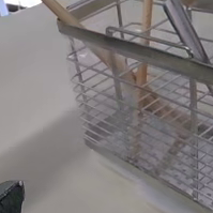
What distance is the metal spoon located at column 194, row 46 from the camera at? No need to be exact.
Roughly 0.25 metres from the viewpoint.
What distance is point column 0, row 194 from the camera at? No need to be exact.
Roughly 0.08 metres from the viewpoint.
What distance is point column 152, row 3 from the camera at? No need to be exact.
Roughly 0.34 metres from the viewpoint.
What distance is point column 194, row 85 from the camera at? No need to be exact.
Roughly 0.25 metres from the viewpoint.
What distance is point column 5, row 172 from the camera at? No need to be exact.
Roughly 0.41 metres from the viewpoint.
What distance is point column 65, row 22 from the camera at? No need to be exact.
Roughly 0.34 metres from the viewpoint.
